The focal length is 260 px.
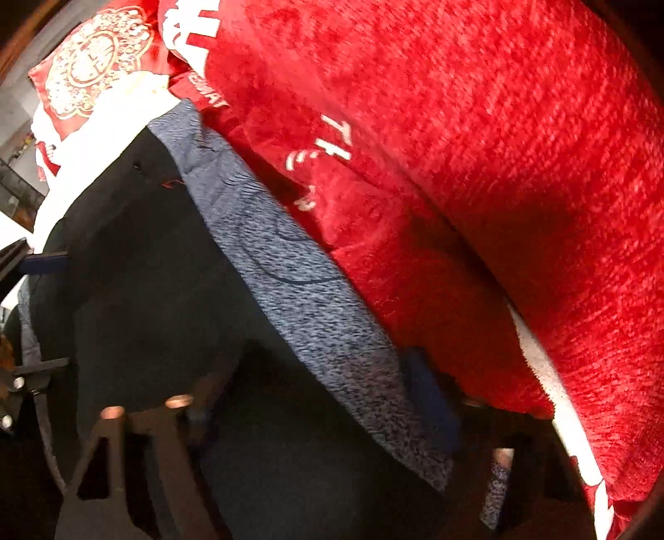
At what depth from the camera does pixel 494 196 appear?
0.076 m

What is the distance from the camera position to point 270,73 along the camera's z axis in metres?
0.151

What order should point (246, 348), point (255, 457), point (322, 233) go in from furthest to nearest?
point (322, 233) → point (246, 348) → point (255, 457)

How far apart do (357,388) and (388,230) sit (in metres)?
0.075

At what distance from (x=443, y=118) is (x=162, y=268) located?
16.3cm

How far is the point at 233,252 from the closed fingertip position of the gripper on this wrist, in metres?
0.073

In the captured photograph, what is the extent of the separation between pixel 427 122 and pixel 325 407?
0.122 meters

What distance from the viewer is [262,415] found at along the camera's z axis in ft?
0.308

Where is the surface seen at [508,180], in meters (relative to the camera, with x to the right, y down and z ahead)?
(0.064, -0.036, 0.067)

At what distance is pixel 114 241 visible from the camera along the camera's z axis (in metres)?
0.147

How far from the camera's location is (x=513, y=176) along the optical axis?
0.065 metres

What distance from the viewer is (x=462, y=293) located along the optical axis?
4.27 inches

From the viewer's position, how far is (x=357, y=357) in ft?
0.326

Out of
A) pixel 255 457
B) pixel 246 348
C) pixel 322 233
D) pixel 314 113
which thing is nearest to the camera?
pixel 255 457

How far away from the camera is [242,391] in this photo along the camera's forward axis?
0.329ft

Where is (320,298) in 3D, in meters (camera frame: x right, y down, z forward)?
(-0.002, 0.007, 0.112)

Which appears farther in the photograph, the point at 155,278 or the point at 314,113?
the point at 314,113

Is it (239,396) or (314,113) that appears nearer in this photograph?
(239,396)

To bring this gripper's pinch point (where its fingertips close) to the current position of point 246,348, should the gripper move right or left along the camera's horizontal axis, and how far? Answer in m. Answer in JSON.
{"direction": "left", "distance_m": 0.038}

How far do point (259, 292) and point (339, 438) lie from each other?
2.93 inches

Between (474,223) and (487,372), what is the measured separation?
68 millimetres

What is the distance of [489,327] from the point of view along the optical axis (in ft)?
0.338

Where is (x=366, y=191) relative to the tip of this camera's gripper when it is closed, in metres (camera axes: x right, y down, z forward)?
(0.021, -0.086, 0.003)

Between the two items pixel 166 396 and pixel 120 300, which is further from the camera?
pixel 120 300

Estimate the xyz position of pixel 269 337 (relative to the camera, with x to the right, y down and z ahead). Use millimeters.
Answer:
(-25, 25, 112)

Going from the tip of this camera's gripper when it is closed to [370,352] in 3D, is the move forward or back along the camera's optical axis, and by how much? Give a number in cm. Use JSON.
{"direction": "back", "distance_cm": 2.9}

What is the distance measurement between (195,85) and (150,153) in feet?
0.719
